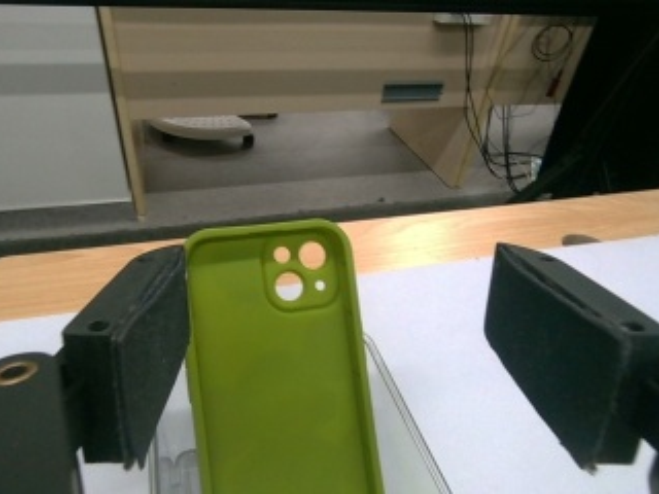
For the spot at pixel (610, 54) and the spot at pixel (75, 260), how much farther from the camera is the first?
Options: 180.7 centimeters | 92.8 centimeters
92.8 centimeters
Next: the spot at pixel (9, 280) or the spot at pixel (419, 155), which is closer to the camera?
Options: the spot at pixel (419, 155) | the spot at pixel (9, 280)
the spot at pixel (9, 280)
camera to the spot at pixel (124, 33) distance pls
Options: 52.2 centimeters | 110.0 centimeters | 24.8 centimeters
110.0 centimeters
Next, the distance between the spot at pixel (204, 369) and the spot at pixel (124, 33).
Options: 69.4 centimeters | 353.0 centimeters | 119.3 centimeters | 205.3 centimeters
119.3 centimeters
